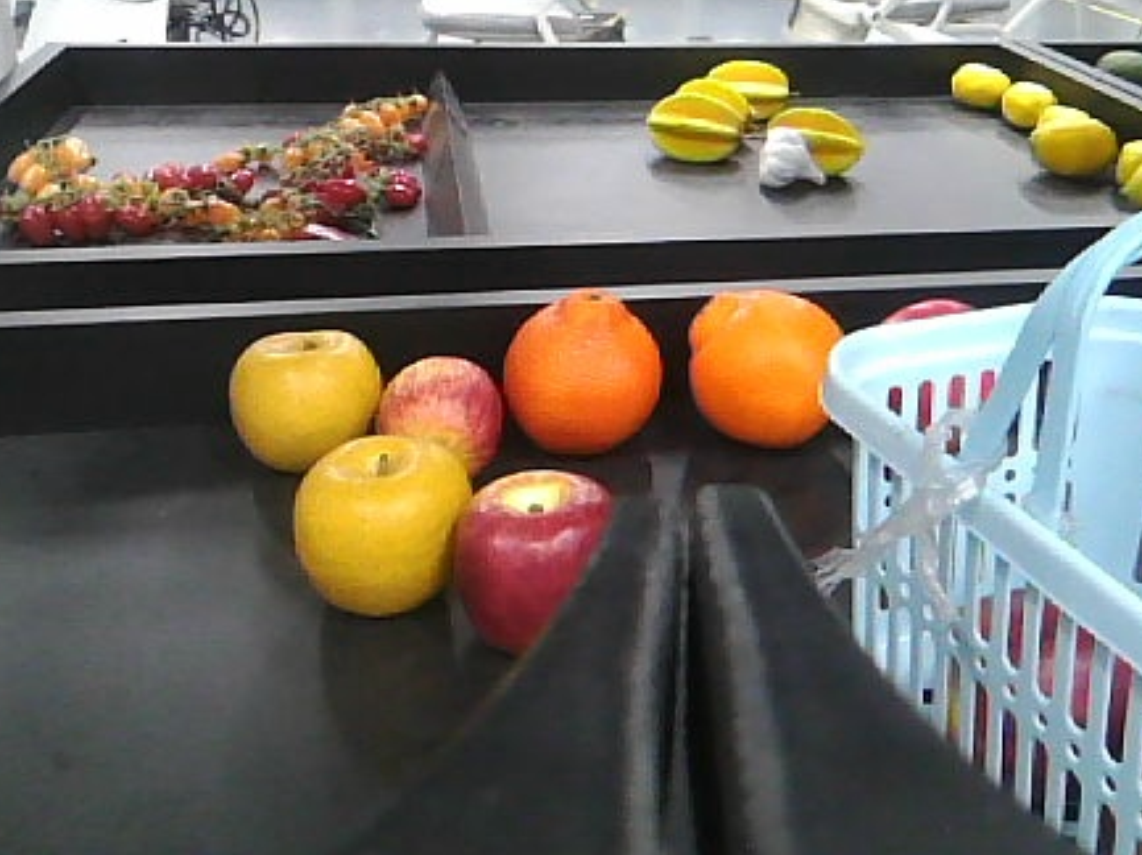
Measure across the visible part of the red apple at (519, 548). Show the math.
Actual size ~ 7.9 cm
Opposite edges: (477, 628), (562, 470)
Apparent size = sqrt((562 - 477)**2 + (628 - 470)**2) = 179 px
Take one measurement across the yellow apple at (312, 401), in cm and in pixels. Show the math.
Actual size ~ 7.8 cm
Opposite edges: (230, 401), (378, 401)
Apparent size = 378 - 230 = 148 px
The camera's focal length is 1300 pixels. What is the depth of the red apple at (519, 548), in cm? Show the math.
Depth = focal length * actual size / apparent size = 1300 * 7.9 / 179 = 57.4 cm
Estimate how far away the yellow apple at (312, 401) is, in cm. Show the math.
Depth = focal length * actual size / apparent size = 1300 * 7.8 / 148 = 68.5 cm
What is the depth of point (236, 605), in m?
0.62
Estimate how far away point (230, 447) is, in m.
0.76
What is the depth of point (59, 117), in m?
1.39
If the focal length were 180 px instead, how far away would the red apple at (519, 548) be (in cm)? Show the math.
Depth = focal length * actual size / apparent size = 180 * 7.9 / 179 = 7.9 cm
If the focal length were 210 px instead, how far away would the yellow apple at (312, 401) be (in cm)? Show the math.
Depth = focal length * actual size / apparent size = 210 * 7.8 / 148 = 11.1 cm
